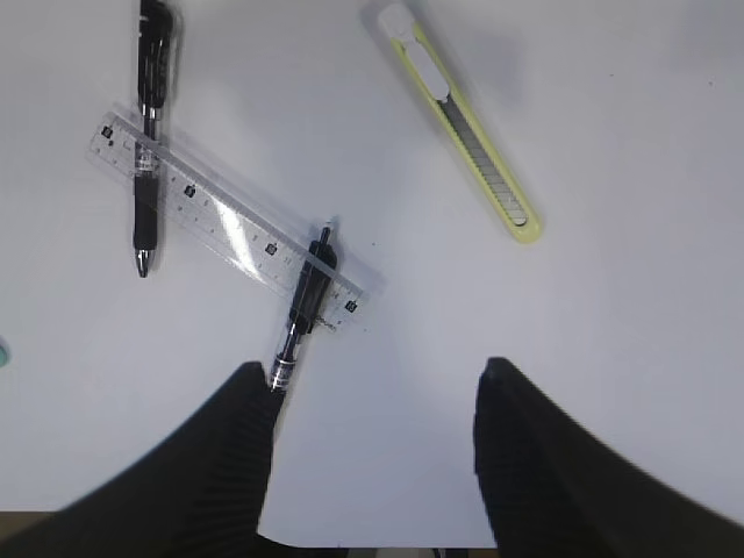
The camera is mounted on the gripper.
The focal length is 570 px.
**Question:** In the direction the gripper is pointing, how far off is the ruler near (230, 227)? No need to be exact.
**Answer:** 172mm.

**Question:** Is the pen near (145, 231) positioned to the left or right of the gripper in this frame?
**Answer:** Left.

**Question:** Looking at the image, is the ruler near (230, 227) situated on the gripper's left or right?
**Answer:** Left.

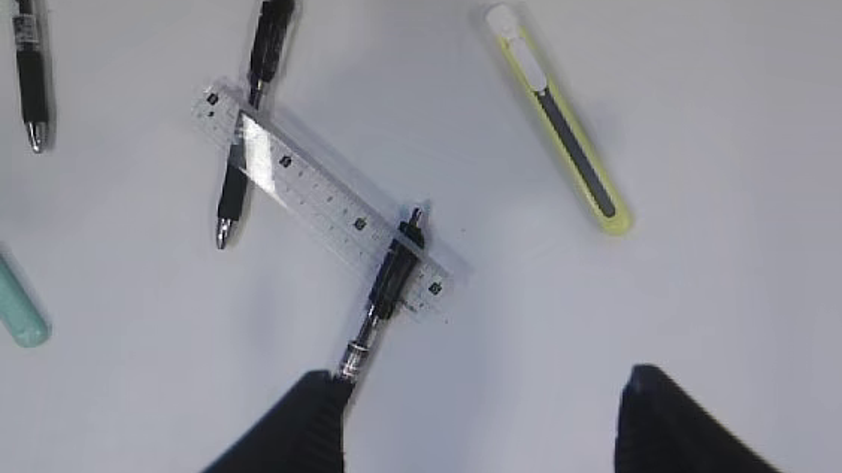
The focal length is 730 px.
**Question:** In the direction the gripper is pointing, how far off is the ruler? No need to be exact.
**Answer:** 255mm.

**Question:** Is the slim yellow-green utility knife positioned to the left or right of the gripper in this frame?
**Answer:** Right.

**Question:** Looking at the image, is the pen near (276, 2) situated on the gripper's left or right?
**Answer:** Left.

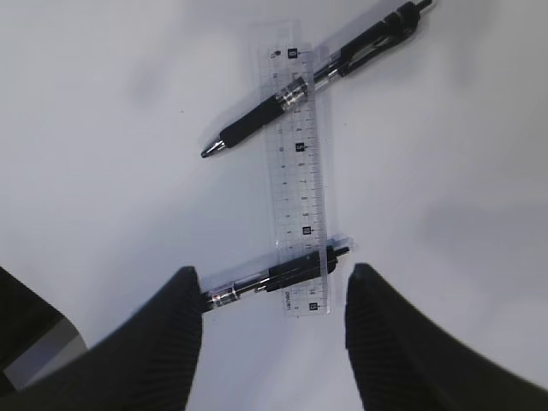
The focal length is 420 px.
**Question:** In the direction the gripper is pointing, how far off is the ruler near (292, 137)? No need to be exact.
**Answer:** 125mm.

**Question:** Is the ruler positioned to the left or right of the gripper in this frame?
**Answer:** Right.

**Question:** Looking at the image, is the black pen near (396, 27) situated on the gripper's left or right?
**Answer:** Right.

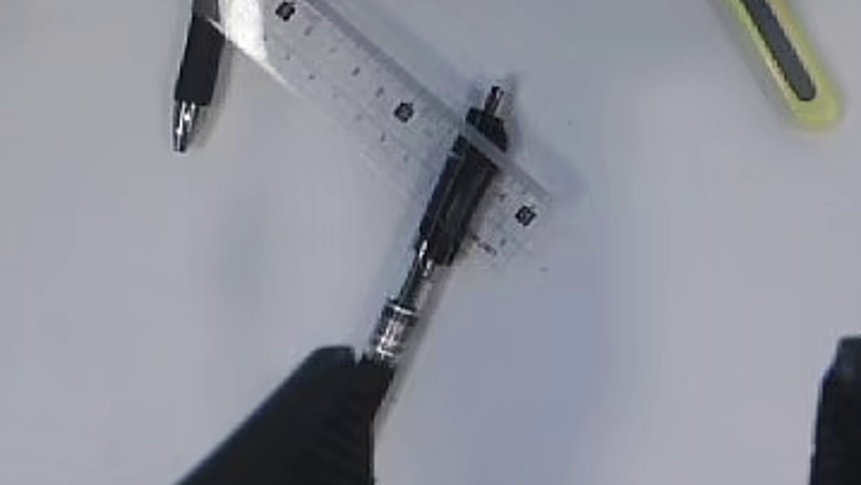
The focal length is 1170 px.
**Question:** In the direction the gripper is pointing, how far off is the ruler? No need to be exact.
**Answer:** 255mm.

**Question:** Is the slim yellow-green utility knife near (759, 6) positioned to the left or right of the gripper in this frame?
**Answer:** Right.

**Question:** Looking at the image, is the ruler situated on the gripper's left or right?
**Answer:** Left.

